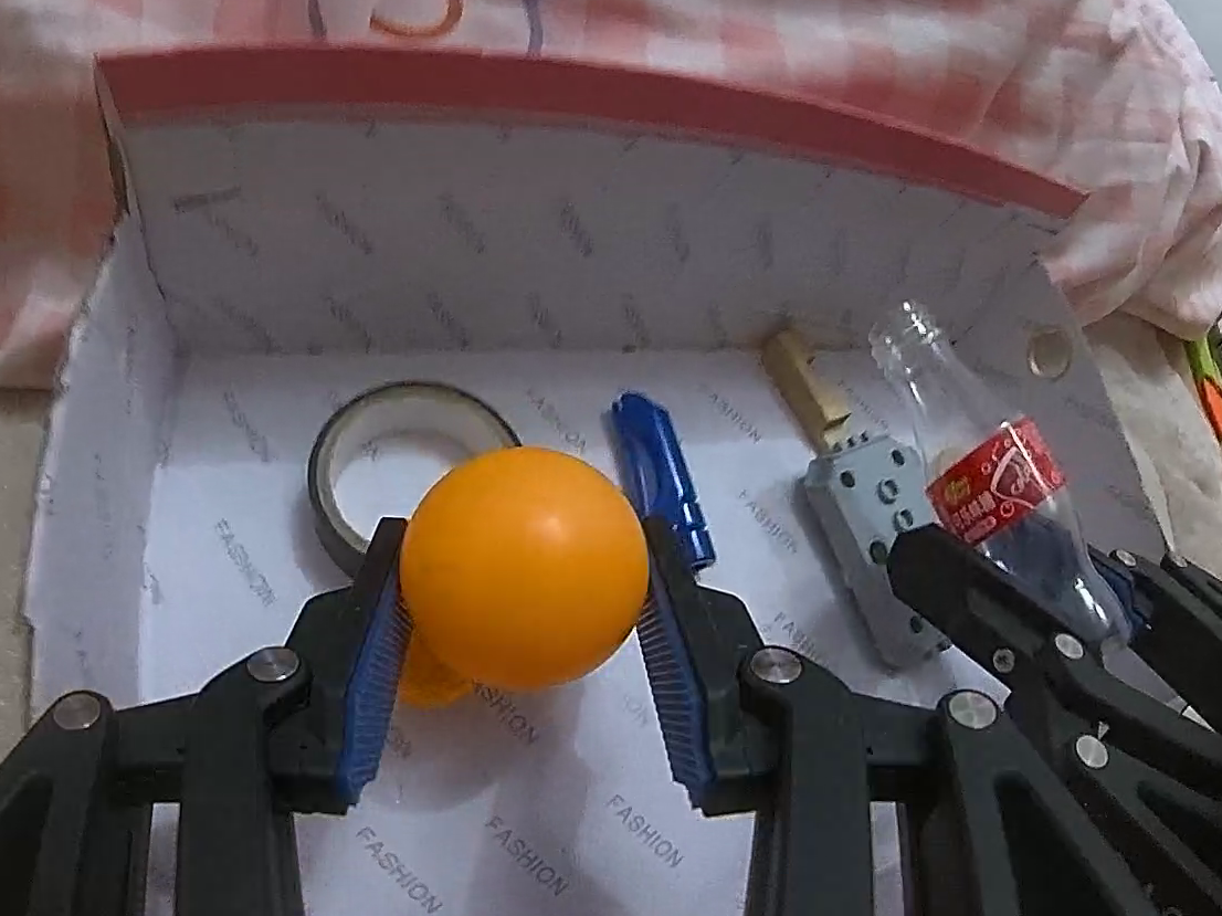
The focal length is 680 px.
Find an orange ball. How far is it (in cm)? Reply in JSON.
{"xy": [520, 566], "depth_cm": 8.9}
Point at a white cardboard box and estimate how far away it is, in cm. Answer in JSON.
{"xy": [506, 260], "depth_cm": 16.2}
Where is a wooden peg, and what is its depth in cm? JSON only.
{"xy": [804, 386], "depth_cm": 19.3}
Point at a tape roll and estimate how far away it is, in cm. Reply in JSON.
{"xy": [386, 437], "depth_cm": 16.3}
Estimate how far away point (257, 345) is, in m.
0.169
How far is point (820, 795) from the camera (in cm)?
5.5
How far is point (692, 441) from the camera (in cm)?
18.3
